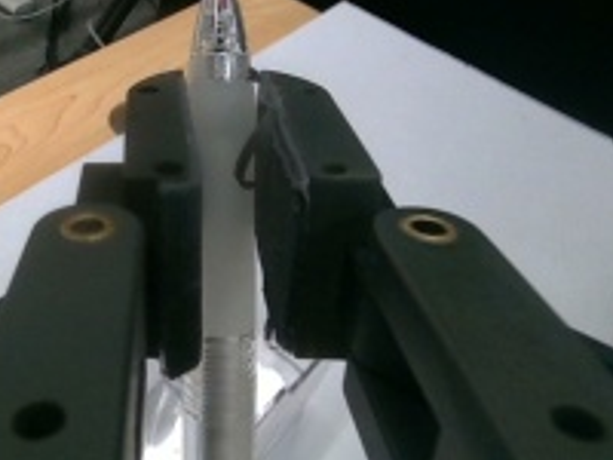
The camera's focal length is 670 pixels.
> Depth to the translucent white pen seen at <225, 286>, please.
10.2 cm.
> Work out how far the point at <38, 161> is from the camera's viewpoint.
40.8 cm.
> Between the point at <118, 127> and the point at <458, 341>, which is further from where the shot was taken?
The point at <118, 127>.
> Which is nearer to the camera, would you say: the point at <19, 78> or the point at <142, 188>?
The point at <142, 188>.
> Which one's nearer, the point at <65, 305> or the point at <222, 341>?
The point at <65, 305>.
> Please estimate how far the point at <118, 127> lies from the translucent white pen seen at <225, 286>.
37.8 cm.
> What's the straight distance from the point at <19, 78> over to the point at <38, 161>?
112.2 cm.
